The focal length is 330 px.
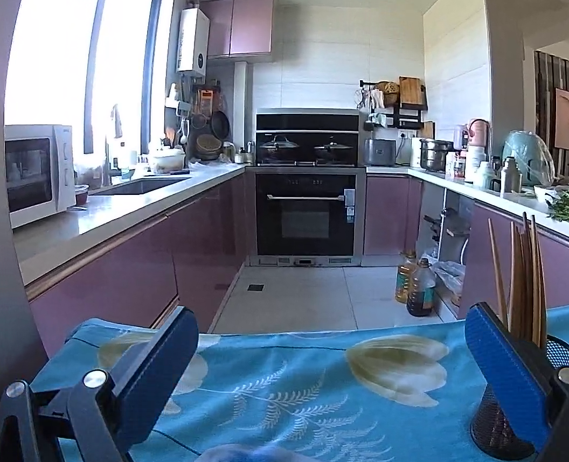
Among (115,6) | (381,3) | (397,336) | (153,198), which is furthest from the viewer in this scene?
(381,3)

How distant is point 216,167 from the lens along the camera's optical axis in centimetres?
220.5

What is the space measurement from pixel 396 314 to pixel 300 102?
6.296 feet

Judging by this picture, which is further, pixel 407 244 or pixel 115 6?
pixel 407 244

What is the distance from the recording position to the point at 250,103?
9.032 feet

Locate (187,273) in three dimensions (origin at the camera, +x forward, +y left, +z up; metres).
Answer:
(1.311, 0.397, -0.175)

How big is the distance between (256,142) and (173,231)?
1.693 m

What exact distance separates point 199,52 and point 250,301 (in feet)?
6.161

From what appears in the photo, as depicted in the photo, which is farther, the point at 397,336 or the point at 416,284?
the point at 416,284

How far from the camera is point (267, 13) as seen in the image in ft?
7.552

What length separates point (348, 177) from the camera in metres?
2.331

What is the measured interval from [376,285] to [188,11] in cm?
246.6

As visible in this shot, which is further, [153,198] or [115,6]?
[115,6]

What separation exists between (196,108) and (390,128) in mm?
1669

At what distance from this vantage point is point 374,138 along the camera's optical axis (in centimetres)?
272.2

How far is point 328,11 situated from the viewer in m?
2.483

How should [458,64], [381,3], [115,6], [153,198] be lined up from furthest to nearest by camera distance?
[381,3] → [458,64] → [115,6] → [153,198]

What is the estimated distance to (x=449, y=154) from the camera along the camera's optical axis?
6.110ft

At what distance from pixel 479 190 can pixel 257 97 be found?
210.2 cm

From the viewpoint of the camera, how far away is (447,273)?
160.2cm

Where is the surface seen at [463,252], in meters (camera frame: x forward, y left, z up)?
(1.610, -0.959, -0.125)

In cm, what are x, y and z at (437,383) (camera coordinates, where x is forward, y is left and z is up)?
(31.3, -16.3, -17.3)

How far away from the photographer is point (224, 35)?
2374 millimetres
